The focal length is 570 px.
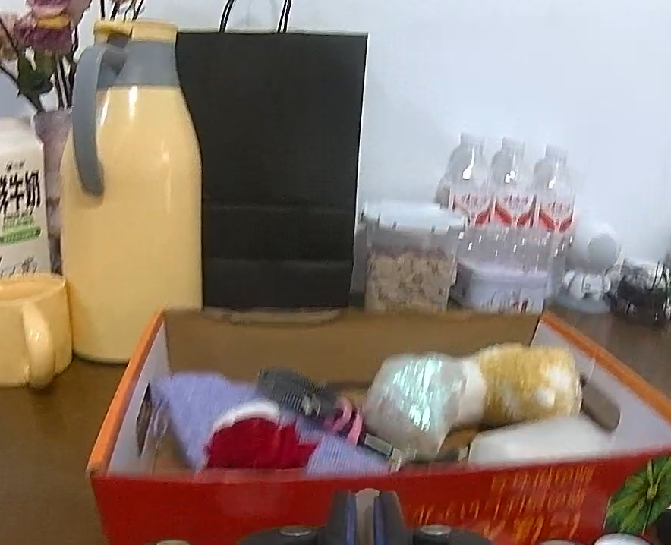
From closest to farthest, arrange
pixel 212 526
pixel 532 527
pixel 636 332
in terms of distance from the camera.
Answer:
pixel 212 526 → pixel 532 527 → pixel 636 332

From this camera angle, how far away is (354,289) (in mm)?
724

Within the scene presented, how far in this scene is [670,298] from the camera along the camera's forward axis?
0.77 metres

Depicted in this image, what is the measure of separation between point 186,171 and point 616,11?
0.68 metres

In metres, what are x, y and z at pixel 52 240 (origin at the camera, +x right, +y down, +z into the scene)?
(-0.317, -0.046, 0.584)

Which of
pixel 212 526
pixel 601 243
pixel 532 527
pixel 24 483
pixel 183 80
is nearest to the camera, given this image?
pixel 212 526

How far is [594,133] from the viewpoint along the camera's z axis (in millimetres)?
773

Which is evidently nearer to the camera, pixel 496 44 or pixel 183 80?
pixel 183 80

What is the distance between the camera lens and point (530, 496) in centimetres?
24.9

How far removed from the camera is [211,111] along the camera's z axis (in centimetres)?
61.0

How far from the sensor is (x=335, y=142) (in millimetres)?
622

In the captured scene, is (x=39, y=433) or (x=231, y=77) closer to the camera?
(x=39, y=433)

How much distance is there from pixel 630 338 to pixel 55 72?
2.501 feet

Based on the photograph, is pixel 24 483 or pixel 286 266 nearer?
pixel 24 483

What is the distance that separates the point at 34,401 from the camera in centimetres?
41.4

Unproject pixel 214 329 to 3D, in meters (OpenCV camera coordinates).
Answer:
(-0.095, 0.044, 0.439)

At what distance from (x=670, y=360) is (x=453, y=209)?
0.34 metres

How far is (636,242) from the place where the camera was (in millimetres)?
826

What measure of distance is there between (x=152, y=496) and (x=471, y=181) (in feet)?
2.06

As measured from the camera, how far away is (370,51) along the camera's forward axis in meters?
0.71

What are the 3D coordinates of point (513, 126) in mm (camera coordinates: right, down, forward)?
(245, -212, 757)

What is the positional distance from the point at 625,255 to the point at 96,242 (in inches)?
30.05

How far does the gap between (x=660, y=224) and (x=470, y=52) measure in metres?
0.42
